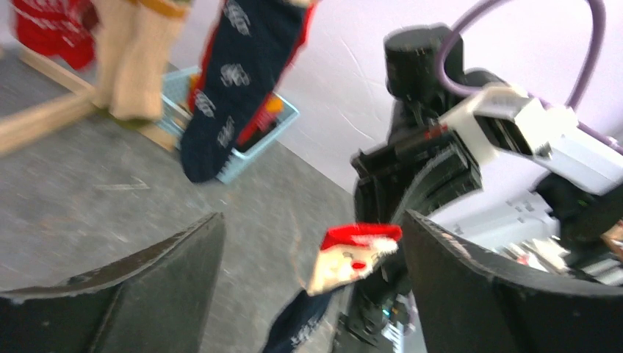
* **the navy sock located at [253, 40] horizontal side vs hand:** Left.
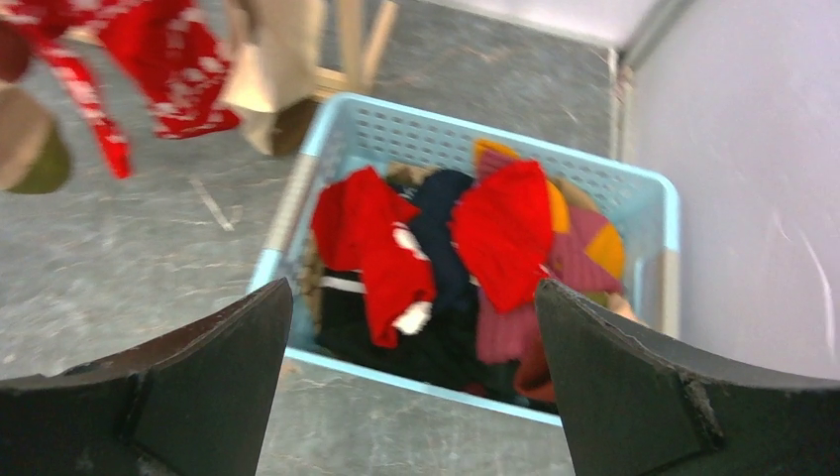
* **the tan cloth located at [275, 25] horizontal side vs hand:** Left.
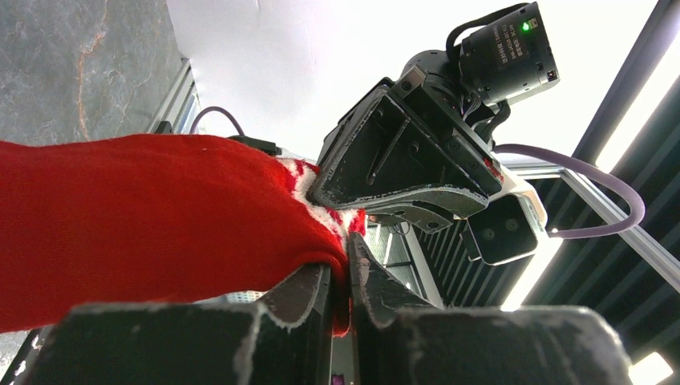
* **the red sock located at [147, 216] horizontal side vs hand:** Left.
